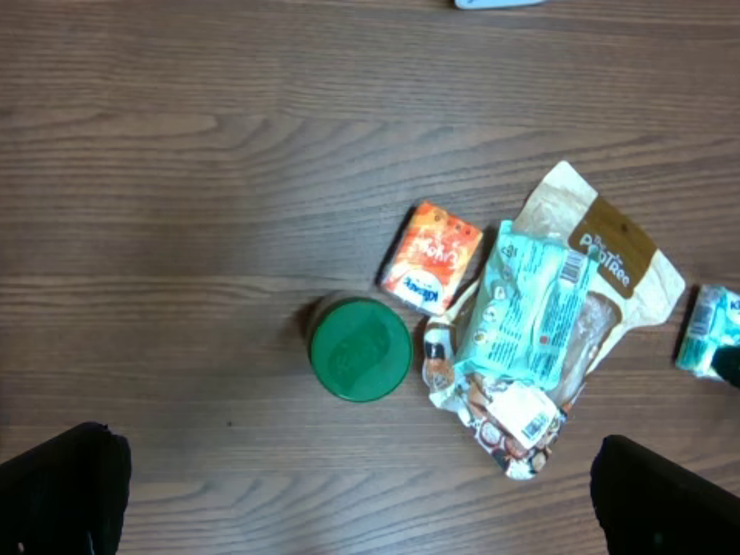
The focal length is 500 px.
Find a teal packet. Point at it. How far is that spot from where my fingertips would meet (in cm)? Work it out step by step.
Where the fingertips would meet: pixel (351, 456), depth ≈ 9.5 cm
Teal packet: pixel (537, 275), depth ≈ 37.3 cm
Ahead = object depth - fingertip depth = 37.3 - 9.5 = 27.8 cm
Right of the fingertips ≈ 13.5 cm
Down from the fingertips ≈ -3.7 cm
Straight-line distance = √(ahead² + right² + down²) = √(27.8² + 13.5² + (-3.7)²) = 31.1 cm
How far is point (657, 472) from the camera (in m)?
0.077
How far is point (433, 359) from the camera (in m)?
0.390
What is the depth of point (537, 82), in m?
0.412
